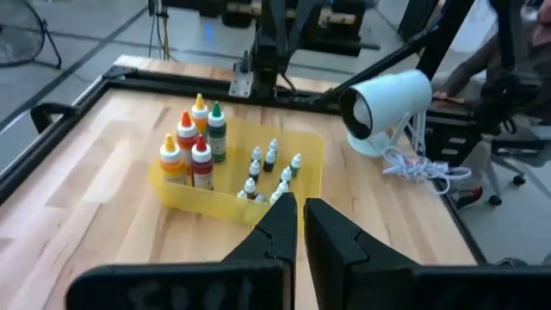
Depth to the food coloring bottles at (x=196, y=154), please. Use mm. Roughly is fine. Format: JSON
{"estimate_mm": 396}

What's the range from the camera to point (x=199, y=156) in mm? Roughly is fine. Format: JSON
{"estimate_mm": 396}

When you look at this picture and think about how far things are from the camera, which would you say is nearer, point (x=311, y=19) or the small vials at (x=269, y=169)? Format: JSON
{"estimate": "point (x=311, y=19)"}

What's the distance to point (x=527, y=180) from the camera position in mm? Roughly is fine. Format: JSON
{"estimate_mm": 2018}

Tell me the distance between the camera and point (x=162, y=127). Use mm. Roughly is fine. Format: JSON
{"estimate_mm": 574}

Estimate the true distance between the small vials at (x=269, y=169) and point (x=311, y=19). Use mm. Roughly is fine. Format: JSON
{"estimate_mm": 262}

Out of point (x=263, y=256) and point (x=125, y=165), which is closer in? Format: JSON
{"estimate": "point (x=263, y=256)"}

